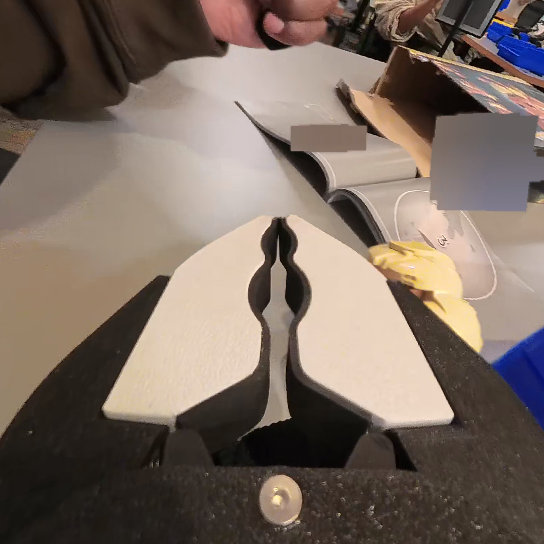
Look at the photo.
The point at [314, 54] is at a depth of 24.5 in.
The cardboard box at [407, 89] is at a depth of 21.6 in.
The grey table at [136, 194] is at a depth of 10.3 in.
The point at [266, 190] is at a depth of 12.2 in.
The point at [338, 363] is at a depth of 3.0 in.
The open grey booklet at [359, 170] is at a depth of 13.3 in.
